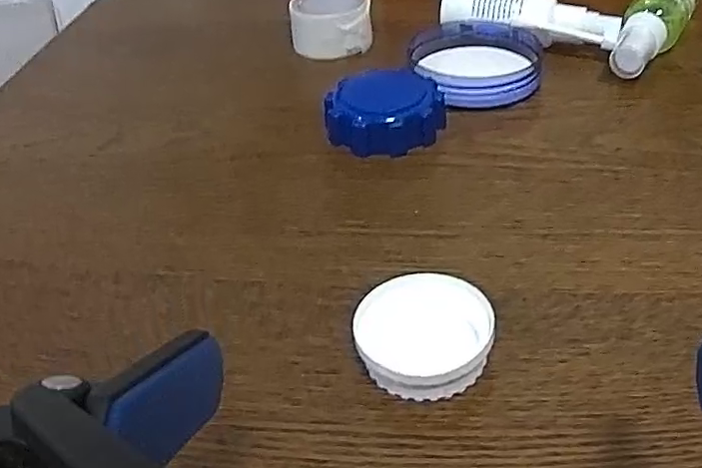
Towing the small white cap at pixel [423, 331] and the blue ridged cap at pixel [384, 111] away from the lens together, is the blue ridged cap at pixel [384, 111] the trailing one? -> no
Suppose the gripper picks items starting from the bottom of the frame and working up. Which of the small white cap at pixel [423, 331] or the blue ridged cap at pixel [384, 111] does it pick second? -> the blue ridged cap
